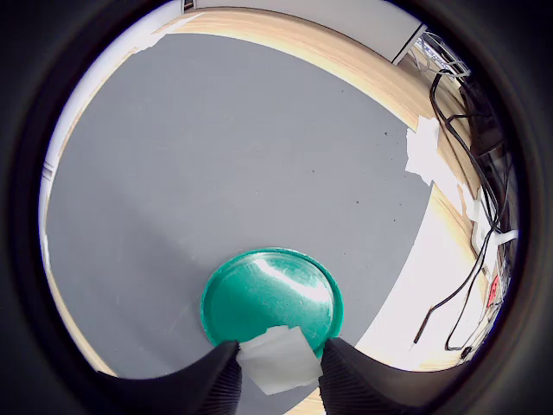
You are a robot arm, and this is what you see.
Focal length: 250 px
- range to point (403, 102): 174mm.
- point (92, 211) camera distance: 134mm.
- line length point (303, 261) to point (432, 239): 111mm.
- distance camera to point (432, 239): 156mm.
